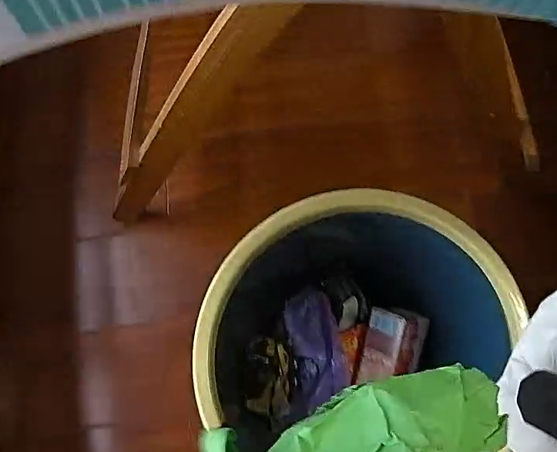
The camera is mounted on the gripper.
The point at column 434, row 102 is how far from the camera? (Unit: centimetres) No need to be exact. 65 cm, roughly.
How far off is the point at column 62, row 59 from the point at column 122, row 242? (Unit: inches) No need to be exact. I get 14 in.
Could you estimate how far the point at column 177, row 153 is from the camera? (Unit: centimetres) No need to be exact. It's about 43 cm away.
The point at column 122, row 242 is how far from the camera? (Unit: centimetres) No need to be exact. Looks like 59 cm.
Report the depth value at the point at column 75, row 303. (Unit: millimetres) Estimated at 572 mm.
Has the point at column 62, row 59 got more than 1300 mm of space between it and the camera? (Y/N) N.
